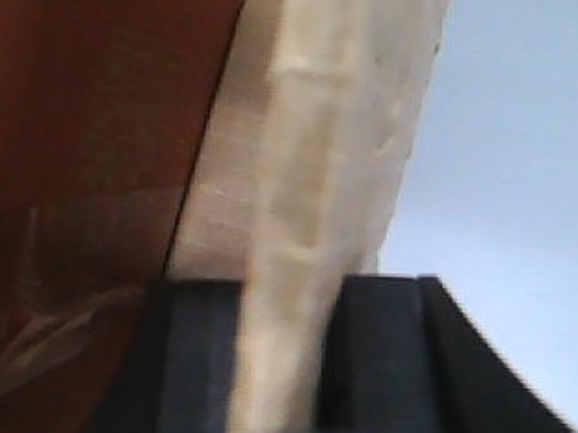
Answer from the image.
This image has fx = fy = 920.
From the viewpoint of this shot, is point (136,272) under 5 inches away? Answer in JSON.

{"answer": false}

What's the depth to point (437,318), in inches? Answer in JSON.

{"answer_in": 4.0}

Is the separation between point (577,268) and the camera under 30 inches? Answer in JSON.

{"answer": false}

how far away is point (551,12) from the camera in this shot
[inches] Answer in JSON.

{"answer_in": 45.7}

how far is point (551,12) from point (136,272) in real life
[inches] Answer in JSON.

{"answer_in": 39.5}

Relative to the camera, is point (162,73) nearer than point (393,314)? Answer in JSON.

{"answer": false}

Tell me how far into the scene point (478,225) sits, measured from the camera. [inches] Answer in JSON.

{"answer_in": 45.5}

